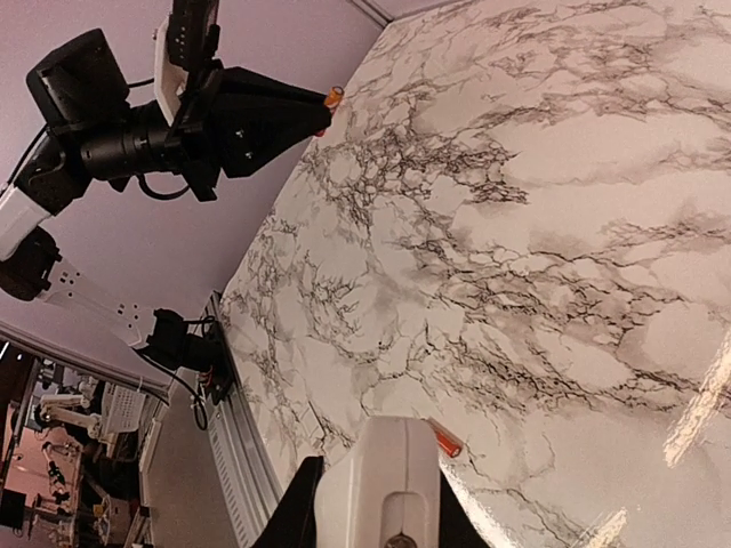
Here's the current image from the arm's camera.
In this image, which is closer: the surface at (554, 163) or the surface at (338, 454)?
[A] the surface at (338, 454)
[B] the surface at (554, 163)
B

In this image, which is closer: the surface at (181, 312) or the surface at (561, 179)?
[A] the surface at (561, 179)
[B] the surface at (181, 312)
A

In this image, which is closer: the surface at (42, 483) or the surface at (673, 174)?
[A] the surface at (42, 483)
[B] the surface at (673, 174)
B

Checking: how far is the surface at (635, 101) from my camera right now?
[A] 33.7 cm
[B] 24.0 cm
B

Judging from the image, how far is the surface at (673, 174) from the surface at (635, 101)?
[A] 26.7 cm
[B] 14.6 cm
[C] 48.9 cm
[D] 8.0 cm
D

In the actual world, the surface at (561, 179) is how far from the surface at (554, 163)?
1.9 cm

